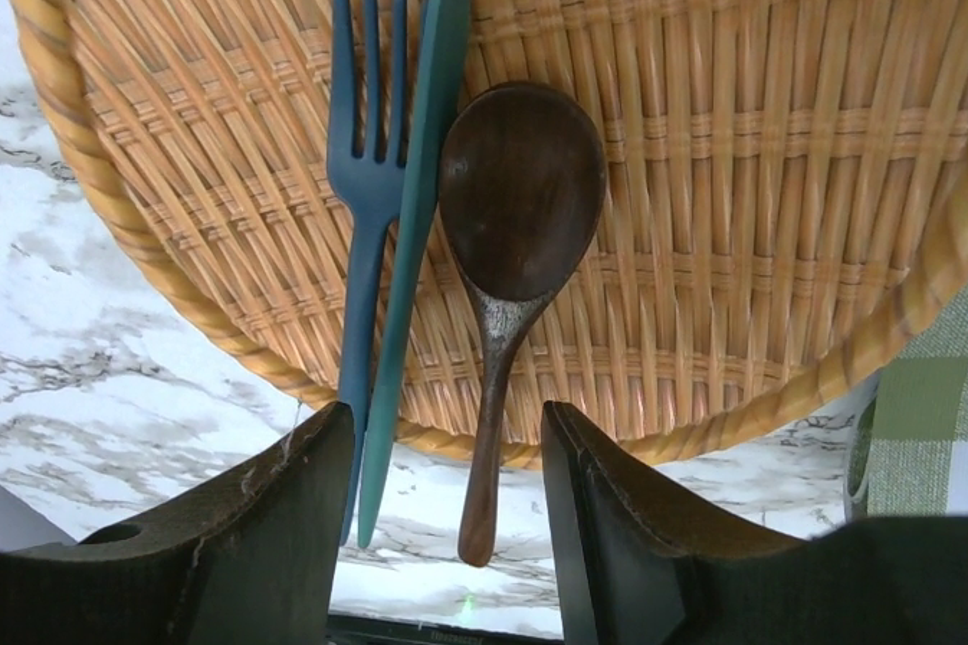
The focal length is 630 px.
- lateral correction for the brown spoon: Right.
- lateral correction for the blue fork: Left.
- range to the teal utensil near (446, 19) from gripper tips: 3 inches.
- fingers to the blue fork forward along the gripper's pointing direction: 1 inch.
